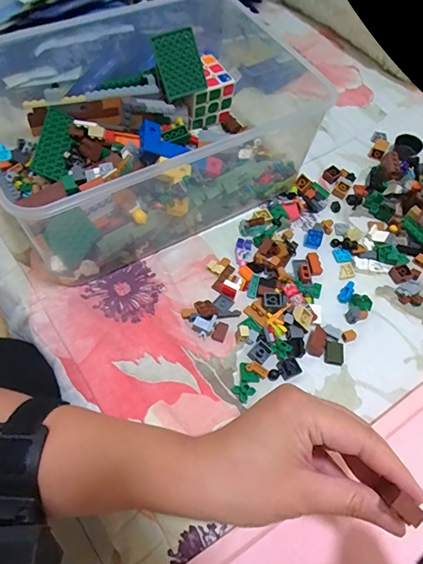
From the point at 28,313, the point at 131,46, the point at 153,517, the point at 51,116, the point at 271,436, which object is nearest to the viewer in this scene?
the point at 271,436

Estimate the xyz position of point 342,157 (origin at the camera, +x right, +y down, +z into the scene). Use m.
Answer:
(0.165, -0.158, 0.501)

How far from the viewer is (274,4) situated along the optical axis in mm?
640

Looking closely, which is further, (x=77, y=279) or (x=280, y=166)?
(x=280, y=166)

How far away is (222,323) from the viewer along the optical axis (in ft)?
1.180

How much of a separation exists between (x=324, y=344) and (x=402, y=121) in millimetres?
359

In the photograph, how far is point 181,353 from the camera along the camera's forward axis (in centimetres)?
34.3

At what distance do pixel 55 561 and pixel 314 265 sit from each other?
0.319 metres

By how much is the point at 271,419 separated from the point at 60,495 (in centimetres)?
13.3

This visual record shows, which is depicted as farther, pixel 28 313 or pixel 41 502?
pixel 28 313

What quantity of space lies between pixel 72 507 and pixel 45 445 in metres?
0.041

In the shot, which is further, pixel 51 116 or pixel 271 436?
pixel 51 116

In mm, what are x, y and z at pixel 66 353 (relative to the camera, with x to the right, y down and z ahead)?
(-125, 62, 340)

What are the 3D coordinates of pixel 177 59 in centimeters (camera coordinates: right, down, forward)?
(-3.7, -24.1, 42.9)

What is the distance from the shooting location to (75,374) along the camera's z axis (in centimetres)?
33.3

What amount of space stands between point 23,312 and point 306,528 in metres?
0.293

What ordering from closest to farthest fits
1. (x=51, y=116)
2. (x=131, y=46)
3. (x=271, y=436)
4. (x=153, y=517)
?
(x=271, y=436), (x=153, y=517), (x=51, y=116), (x=131, y=46)

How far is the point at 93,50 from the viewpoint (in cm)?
43.6

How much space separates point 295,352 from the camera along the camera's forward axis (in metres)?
0.353

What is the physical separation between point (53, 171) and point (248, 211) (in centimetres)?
21.0

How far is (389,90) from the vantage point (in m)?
0.561

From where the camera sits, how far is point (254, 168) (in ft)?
1.472

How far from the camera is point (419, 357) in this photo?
0.356 metres
